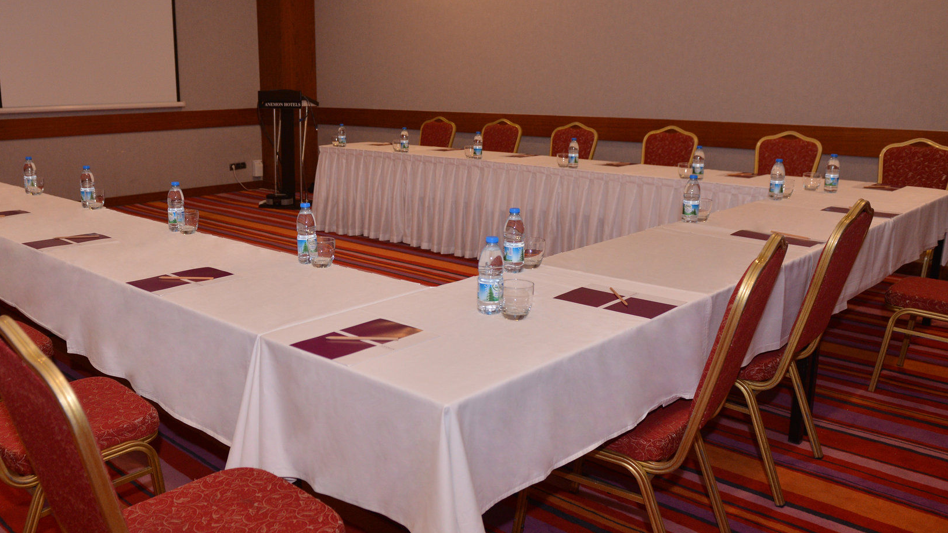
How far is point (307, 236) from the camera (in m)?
2.629
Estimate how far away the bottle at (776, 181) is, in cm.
394.1
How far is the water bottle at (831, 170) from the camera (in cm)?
417.6
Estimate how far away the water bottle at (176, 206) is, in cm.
323.2
